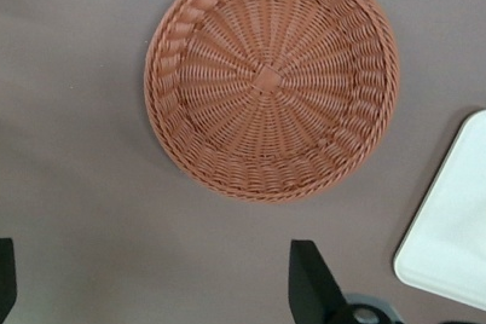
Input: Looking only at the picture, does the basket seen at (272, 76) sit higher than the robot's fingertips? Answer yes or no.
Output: Yes.
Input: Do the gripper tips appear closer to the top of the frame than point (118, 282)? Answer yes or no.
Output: Yes.
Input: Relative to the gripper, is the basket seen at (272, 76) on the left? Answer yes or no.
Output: No.
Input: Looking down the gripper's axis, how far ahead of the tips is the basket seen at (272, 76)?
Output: Roughly 42.5 cm.
